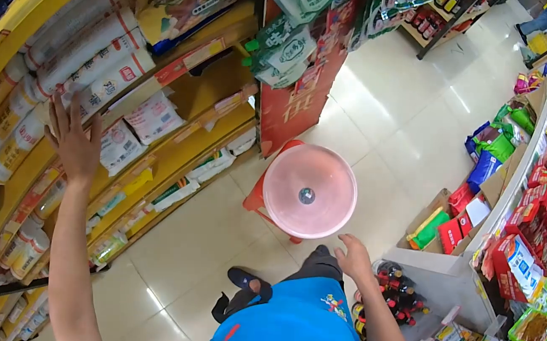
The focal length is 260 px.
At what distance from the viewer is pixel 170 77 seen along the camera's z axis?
1.508 feet

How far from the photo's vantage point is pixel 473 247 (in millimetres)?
651

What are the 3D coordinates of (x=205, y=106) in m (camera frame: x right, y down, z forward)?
(-0.194, -0.183, 0.712)

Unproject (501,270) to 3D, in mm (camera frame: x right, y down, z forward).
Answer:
(772, 327, 573)

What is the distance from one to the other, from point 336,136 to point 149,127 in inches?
46.47

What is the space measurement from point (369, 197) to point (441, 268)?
687mm

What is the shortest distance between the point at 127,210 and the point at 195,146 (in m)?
0.377

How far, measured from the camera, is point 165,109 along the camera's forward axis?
61.0 centimetres

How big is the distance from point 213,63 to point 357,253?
650mm

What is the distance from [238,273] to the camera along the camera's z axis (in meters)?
1.324

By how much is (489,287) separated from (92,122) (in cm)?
120.1

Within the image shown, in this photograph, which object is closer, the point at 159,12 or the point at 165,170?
the point at 159,12

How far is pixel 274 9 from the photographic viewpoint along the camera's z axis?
0.427 m

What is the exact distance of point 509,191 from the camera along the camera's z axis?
0.716m

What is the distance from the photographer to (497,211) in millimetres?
703

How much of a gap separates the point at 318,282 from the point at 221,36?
63.5 cm

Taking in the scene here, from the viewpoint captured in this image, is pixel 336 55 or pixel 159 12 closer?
pixel 159 12

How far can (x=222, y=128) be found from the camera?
3.171ft

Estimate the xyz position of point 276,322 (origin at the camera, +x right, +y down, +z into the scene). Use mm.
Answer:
(2, 240, 360)

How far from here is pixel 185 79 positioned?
71.6 cm
